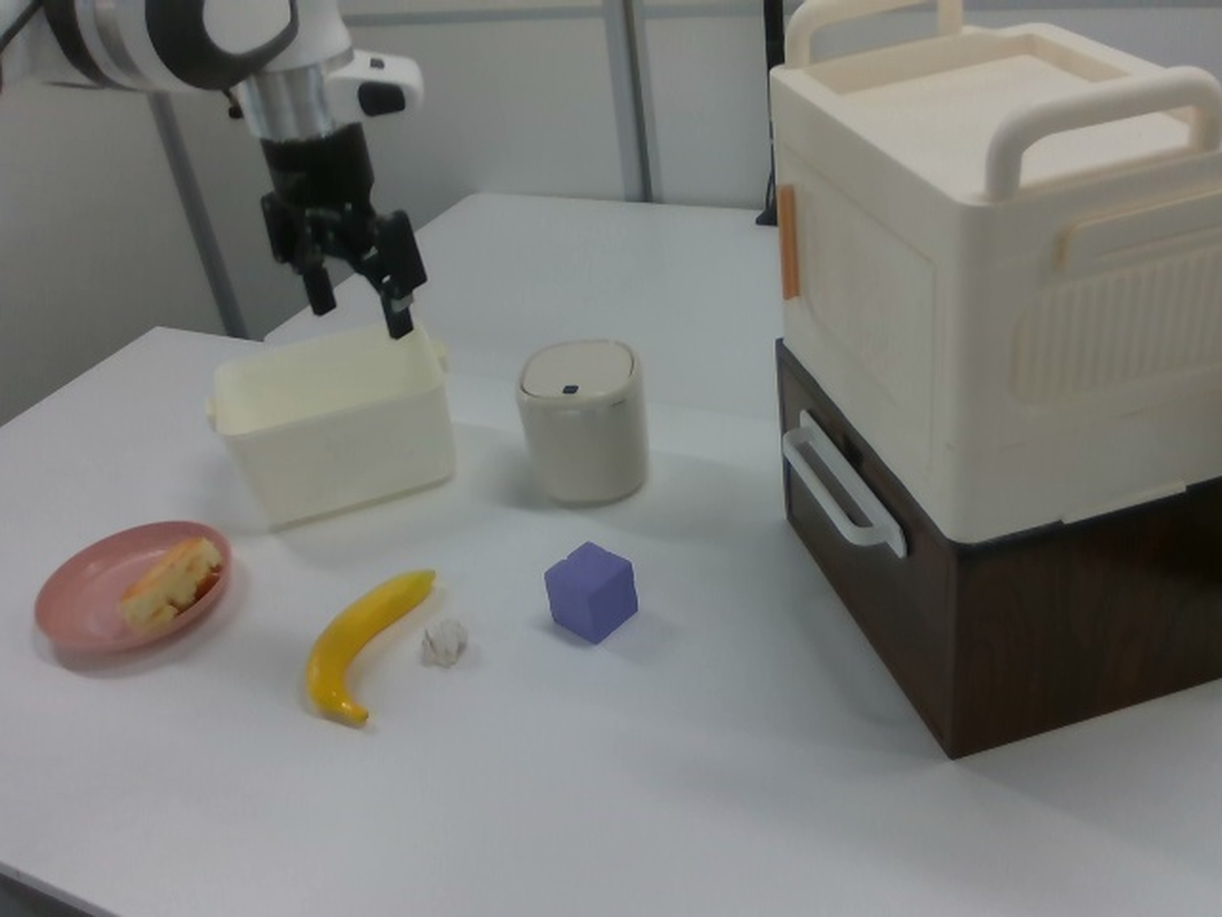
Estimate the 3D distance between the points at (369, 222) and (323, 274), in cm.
11.0
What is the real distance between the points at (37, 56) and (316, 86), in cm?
17.5
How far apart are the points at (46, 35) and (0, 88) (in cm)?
4.5
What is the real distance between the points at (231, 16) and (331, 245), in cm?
20.8
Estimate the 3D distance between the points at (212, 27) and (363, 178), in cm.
18.1
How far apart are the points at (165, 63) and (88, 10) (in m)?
0.058
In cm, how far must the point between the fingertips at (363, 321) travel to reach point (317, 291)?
4.9
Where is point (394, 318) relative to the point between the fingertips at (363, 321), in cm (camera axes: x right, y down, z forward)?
3.3, 0.2, -4.1
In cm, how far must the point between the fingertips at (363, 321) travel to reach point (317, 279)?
5.3
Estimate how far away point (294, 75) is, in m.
0.797
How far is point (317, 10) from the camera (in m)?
0.792
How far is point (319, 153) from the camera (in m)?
0.837
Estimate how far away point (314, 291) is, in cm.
95.9
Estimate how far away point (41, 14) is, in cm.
73.0
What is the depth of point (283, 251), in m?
0.946
